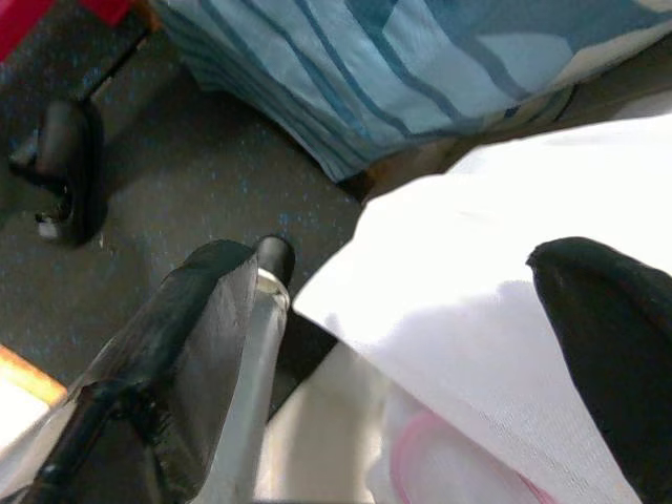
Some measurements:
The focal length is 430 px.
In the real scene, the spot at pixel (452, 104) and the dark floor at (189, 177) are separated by 0.44 m, point to point.
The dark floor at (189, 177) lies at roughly 0.61 m from the camera.
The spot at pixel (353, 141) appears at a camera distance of 0.38 m.
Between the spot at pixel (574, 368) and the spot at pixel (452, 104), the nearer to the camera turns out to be the spot at pixel (574, 368).
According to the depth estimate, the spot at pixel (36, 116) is 0.59 m from the camera.
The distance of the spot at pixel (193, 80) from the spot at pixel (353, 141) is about 0.34 m.
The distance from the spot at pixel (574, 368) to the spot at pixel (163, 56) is 0.65 m.
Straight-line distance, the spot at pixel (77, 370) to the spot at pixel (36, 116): 0.36 m.
